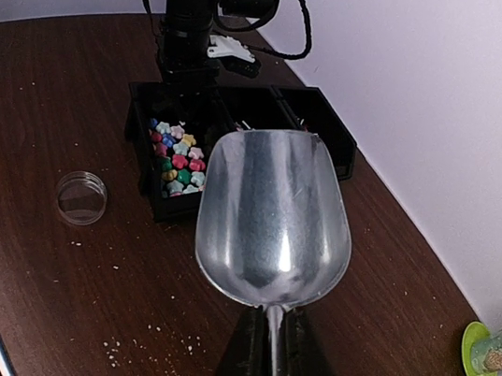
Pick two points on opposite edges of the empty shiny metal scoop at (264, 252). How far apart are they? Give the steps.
Physical size ≈ 5.5 cm
Opposite edges: (195, 252), (351, 252)
Size in pixels = 351 − 195 = 156 px
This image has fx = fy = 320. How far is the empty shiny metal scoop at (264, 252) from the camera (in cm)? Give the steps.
Depth = focal length × physical size ÷ size in pixels = 320 × 5.5 ÷ 156 = 11.3 cm
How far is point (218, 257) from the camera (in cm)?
10.5
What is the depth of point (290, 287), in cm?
9.8
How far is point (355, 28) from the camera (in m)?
0.65
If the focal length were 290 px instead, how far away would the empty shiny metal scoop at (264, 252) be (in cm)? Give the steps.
Depth = focal length × physical size ÷ size in pixels = 290 × 5.5 ÷ 156 = 10.2 cm
